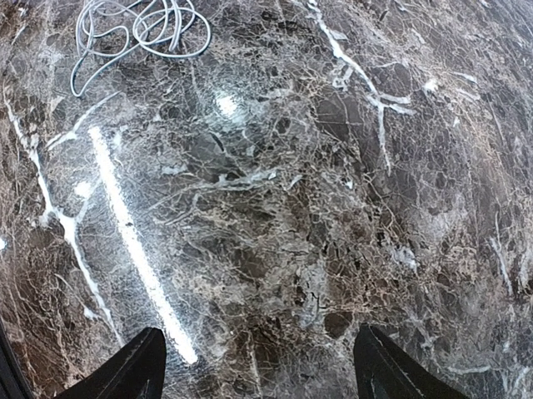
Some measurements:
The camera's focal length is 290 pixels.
How far sideways, vertically and forward or back is the white coil at pixel column 161, row 16 from the tool tip?
[1] 8 cm right, 14 cm down, 17 cm forward [2] 8 cm left, 14 cm down, 17 cm forward [3] 8 cm right, 14 cm up, 17 cm forward [4] 8 cm left, 14 cm up, 17 cm forward
4
